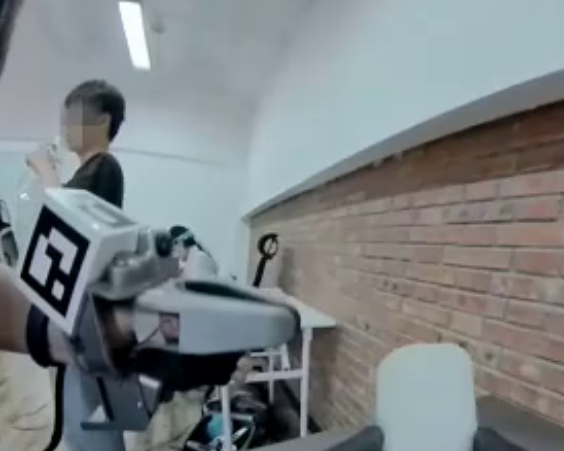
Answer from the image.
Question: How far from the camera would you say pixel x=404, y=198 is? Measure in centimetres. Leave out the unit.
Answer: 99.3

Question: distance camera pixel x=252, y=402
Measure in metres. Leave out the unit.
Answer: 1.851

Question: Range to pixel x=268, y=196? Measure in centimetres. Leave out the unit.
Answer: 260.2

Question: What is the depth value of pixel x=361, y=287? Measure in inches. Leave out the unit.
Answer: 48.1

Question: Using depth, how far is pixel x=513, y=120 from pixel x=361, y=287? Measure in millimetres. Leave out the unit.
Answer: 851

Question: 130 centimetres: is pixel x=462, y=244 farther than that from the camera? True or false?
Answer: false

